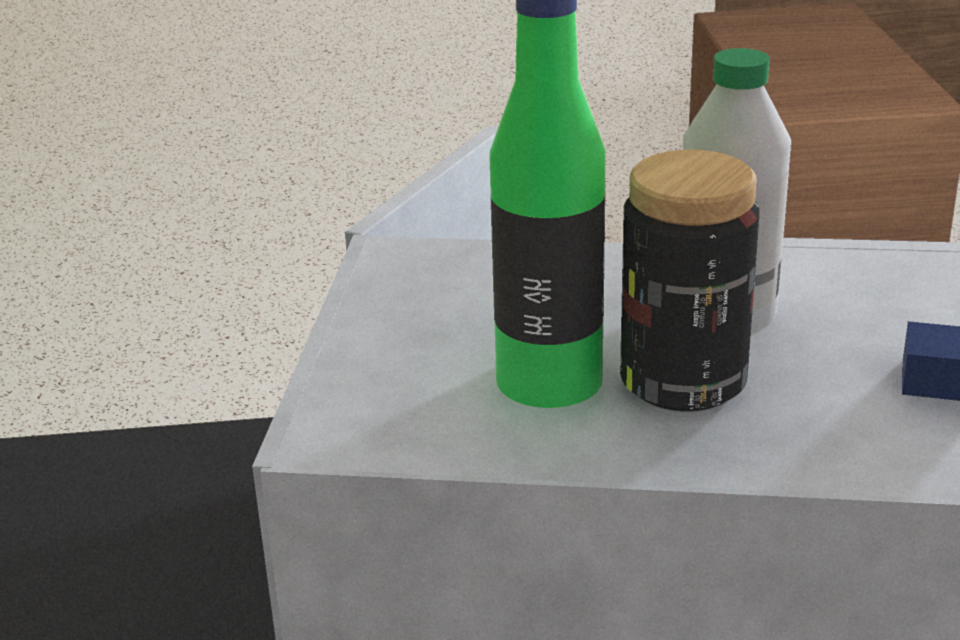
the bottle @ (x=548, y=219) range from camera (mm) = 729
the jar @ (x=688, y=279) depth estimate (mm) = 732
depth of point (x=780, y=295) (mm) = 886
farther item, point (x=195, y=235) vs point (x=455, y=446) = point (x=195, y=235)
range to point (x=61, y=151) (mm) = 3893
the jar @ (x=688, y=279) to the bottle @ (x=548, y=219) straight line (mm) = 77
